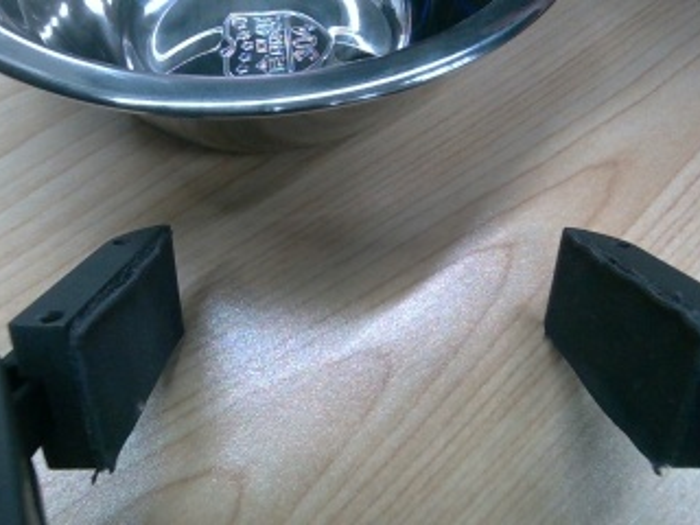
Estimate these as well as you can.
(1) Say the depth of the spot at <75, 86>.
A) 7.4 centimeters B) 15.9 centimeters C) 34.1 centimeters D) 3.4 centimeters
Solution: A)
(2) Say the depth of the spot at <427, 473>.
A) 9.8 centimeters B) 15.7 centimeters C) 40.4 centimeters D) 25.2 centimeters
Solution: A)
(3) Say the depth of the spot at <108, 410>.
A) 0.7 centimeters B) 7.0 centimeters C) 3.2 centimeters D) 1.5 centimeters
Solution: B)
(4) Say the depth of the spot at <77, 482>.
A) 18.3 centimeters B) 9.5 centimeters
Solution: B)
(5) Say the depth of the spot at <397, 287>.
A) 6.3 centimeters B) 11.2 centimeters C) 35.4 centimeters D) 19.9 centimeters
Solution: B)
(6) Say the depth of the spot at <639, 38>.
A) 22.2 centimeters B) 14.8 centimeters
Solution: B)
